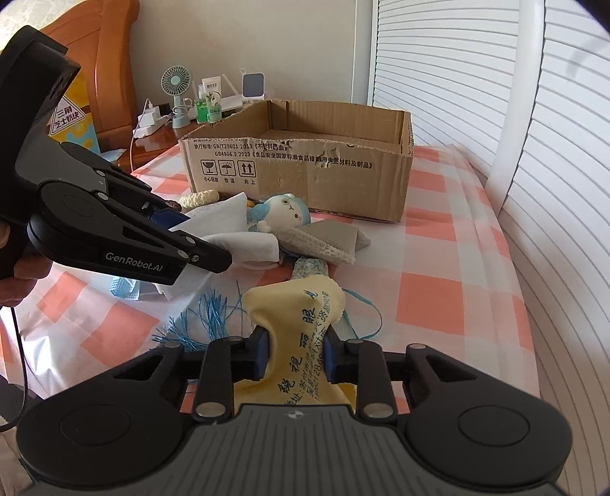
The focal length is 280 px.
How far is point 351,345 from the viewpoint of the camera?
9.6 centimetres

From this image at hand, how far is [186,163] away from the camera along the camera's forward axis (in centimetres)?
30.4

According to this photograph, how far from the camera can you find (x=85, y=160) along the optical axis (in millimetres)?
148

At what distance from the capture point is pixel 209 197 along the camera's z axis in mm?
297

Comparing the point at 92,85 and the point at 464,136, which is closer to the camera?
the point at 464,136

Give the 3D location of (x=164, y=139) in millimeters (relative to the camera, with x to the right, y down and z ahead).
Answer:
(-384, -361, 718)

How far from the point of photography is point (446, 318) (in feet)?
0.625

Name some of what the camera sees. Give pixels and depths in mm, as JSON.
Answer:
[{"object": "bed", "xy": [450, 244], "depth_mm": 253}, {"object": "yellow cloth", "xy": [294, 328], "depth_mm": 122}]

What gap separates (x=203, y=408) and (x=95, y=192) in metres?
0.134

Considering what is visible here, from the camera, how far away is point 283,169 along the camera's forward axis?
0.275 metres

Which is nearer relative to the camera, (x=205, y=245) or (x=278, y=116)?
(x=205, y=245)

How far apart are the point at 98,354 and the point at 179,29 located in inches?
42.98

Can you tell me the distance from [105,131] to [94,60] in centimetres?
27.7

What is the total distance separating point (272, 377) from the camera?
0.116 m

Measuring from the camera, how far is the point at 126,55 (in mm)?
618

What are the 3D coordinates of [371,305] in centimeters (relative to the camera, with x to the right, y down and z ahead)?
(5.7, 3.2, 20.6)

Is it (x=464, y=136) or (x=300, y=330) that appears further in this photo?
(x=464, y=136)

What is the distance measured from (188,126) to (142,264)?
0.841m
